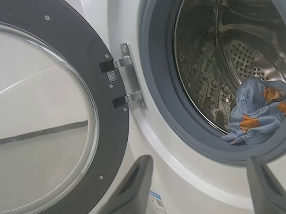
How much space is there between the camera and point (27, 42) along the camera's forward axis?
0.475 metres

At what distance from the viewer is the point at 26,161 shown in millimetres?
491

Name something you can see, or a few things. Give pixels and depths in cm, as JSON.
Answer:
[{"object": "grey gasket", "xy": [155, 71], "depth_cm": 49.9}, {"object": "clothes", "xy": [258, 111], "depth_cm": 39.5}, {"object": "steel drum", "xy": [232, 37], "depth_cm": 71.9}]

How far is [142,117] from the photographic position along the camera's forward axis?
1.905 ft

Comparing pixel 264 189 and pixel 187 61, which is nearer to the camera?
pixel 264 189

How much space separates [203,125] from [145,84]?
0.501 feet

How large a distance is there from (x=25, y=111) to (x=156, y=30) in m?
0.283

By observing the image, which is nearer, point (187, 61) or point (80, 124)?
point (80, 124)

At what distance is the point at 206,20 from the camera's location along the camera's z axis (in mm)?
704

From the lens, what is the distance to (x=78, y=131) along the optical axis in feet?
1.710

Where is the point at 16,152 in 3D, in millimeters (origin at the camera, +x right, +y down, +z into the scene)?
(-232, 86, 483)

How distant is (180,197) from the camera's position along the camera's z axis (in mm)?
552

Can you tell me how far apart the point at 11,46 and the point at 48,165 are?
22.3 cm

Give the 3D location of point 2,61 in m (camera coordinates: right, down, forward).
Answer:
(-0.233, -0.074, 0.465)

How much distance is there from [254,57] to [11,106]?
1.983ft

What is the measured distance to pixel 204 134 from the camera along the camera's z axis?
1.587ft

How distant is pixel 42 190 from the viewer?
50.0 cm
